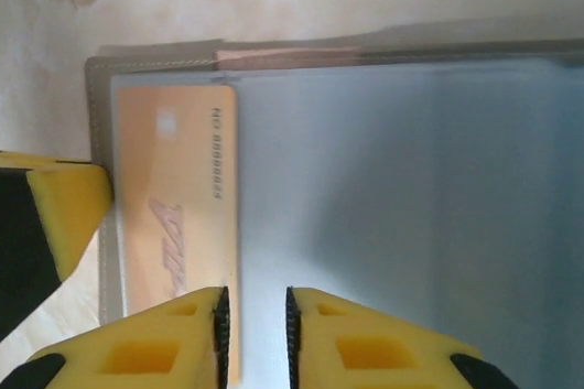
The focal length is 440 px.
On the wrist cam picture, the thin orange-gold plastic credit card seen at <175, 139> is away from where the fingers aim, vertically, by 12 mm up.
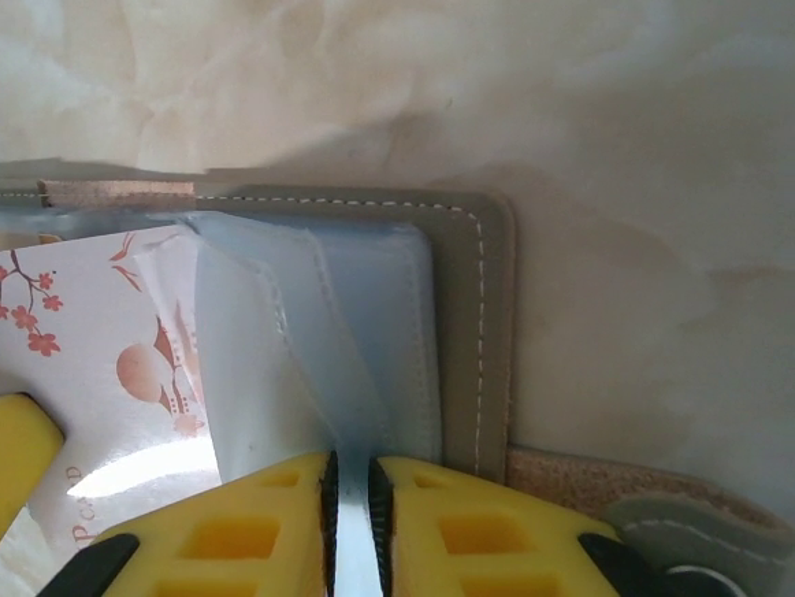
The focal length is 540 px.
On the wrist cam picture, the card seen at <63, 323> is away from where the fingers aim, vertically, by 17 mm up.
